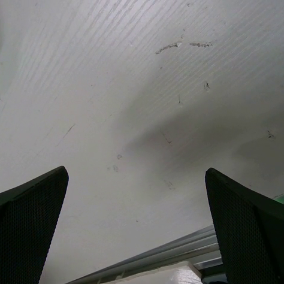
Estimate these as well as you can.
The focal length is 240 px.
Of the point at (210, 227) and the table at pixel (134, 89), the one nearer the lens is the table at pixel (134, 89).
Comparing the point at (90, 95) and the point at (90, 162), the more distant object is the point at (90, 162).
Measured from the camera, the point at (109, 46) is 7 inches away.
The z-distance from the camera to the point at (271, 76) is 6 inches.
Depth comparison of the point at (173, 242) and the point at (157, 132): the farther is the point at (173, 242).
Straight-line distance, the table at pixel (134, 89) to the point at (210, 227): 6 inches.
